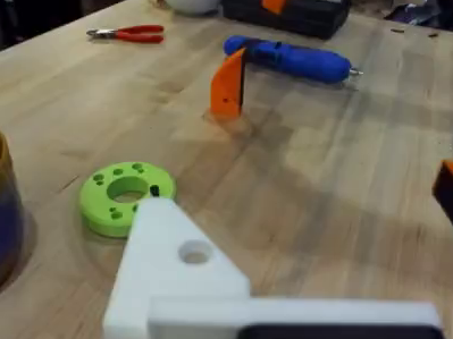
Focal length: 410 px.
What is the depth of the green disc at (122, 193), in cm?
39.2
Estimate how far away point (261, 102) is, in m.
0.57
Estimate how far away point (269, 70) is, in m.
0.66
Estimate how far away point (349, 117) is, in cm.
55.6
